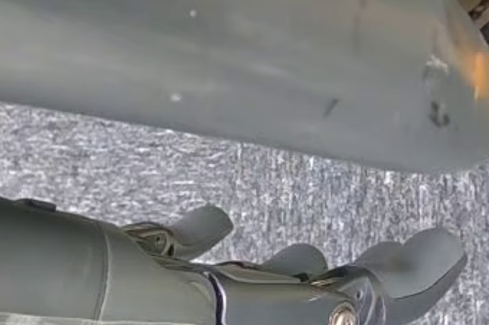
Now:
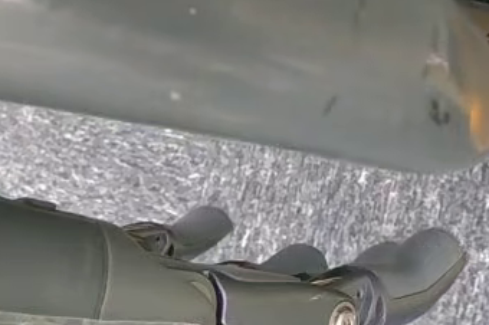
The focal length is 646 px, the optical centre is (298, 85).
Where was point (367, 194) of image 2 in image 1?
[396, 193]
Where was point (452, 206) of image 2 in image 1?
[486, 184]
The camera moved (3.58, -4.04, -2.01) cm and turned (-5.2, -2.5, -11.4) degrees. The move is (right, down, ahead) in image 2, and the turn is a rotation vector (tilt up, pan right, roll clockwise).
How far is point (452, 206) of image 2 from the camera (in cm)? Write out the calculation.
In image 1: (486, 184)
Lens distortion: small
With the camera's turn undone = (486, 184) rotated by (5.2, 2.5, 11.4) degrees = (497, 164)
Shift in x = 497 − 452 = 45 px
Pixels from centre = 497 − 298 = 199 px
Depth = (focal length × move right − pixels from centre × move ahead) / shift = (646 × 3.58 − 199 × (-2.01)) / 45 = (2312.68 − (-399.99)) / 45 = 2712.67 / 45 = 60.3 cm
